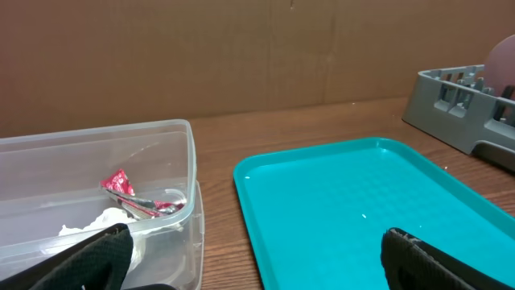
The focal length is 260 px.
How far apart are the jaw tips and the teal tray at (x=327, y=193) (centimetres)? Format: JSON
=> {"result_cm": 29.0}
